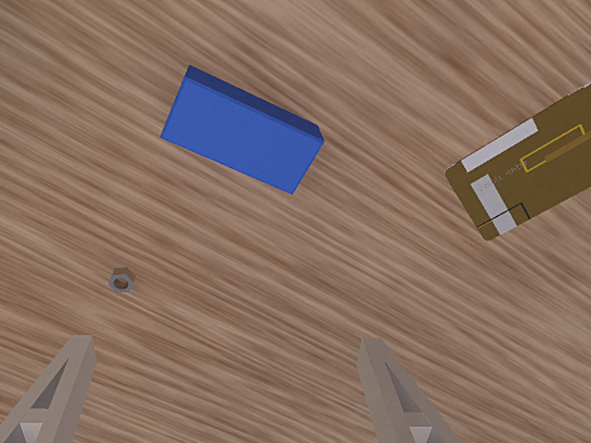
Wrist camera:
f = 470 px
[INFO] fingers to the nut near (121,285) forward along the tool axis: 5.3 inches
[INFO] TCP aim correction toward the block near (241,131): right: 0.2 inches, up: 0.5 inches
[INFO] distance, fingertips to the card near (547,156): 8.2 inches
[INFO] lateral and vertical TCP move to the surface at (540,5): right: 5.2 inches, up: 2.4 inches
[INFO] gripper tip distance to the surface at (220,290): 6.6 inches
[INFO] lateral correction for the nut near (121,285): left
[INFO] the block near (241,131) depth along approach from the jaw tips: 4.5 inches
